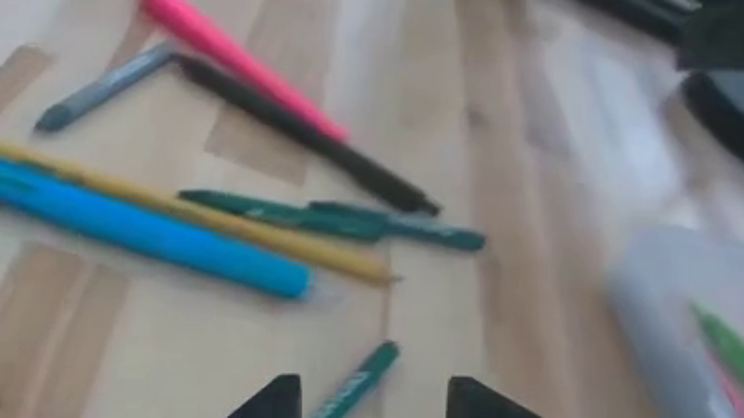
Tell me the gap between the fingertips and the green pen near (347, 389). No need to be exact.
Around 100 millimeters
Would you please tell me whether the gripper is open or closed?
The gripper is open, with a gap between its two fingertips.
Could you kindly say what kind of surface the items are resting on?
They are resting on a wooden surface with light and darker brown strips.
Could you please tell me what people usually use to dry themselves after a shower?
A towel
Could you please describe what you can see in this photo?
Several pens and similar writing tools in pink, black, grey, yellow, blue and green lie scattered about, some of them overlapping. Two dark gripper fingertips show at the bottom edge, and a pale grey object is partly visible on the right. The picture is somewhat blurry.
